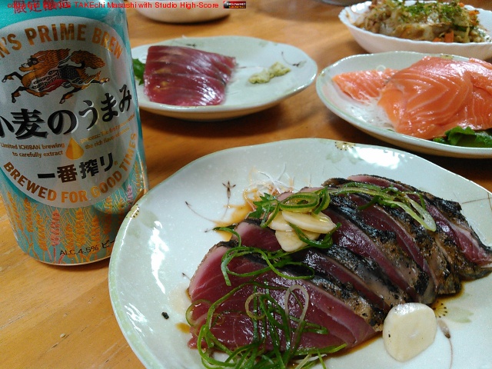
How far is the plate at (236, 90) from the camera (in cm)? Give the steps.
Edges: (136, 81), (314, 79)
Real size ≈ 15.2 cm
Size in the image = √((314 − 136)² + (81 − 79)²) = 178 px
Focal length ≈ 430 px
Depth = focal length × real size / size in the image = 430 × 15.2 / 178 = 36.7 cm
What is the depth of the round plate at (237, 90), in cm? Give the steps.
Edges: (135, 81), (316, 76)
Real size ≈ 15.4 cm
Size in the image = √((316 − 135)² + (81 − 76)²) = 181 px
Depth = focal length × real size / size in the image = 430 × 15.4 / 181 = 36.6 cm
